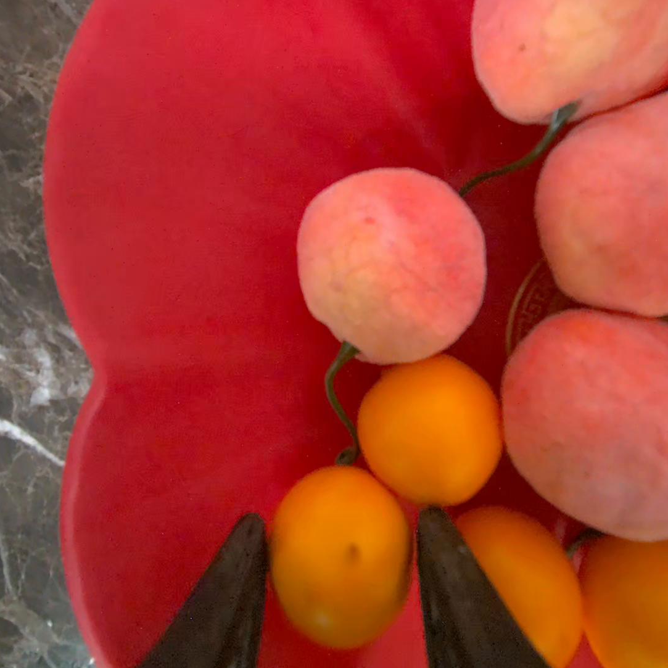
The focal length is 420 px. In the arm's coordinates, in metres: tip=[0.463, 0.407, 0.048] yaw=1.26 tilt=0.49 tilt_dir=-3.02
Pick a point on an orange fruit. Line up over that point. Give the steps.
Orange fruit: at (340, 558)
Spot straight below the gripper: (343, 535)
Offset right in the picture ~ 0.002 m
Offset up in the picture ~ 0.004 m
Picture right, in the arm's axes = (cos(yaw), sin(yaw)) = (cos(1.26), sin(1.26)) = (0.306, 0.952)
Picture up, in the arm's axes = (-sin(yaw), cos(yaw)) = (-0.952, 0.306)
Move = offset right * picture right + offset up * picture up = 0.002 * (0.306, 0.952) + 0.004 * (-0.952, 0.306) = (-0.003, 0.003) m
Target = tip + move = (0.463, 0.407) + (-0.003, 0.003) = (0.460, 0.410) m
Length of the move = sqrt((-0.003)**2 + 0.003**2) = 0.004 m
Lined up before the move (within 0.02 m)? 0.004 < 0.02, so yes
